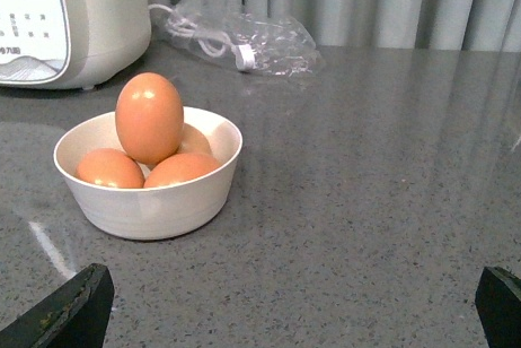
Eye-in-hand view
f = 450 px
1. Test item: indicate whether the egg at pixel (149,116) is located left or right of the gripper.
left
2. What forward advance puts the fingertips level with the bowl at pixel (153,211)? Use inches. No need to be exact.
roughly 5 inches
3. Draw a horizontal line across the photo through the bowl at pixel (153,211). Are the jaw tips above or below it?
below
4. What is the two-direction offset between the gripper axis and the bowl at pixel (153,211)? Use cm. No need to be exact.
left: 6 centimetres / down: 7 centimetres
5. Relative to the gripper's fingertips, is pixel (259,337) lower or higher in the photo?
lower
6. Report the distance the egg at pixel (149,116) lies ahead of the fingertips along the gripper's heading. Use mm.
roughly 177 millimetres
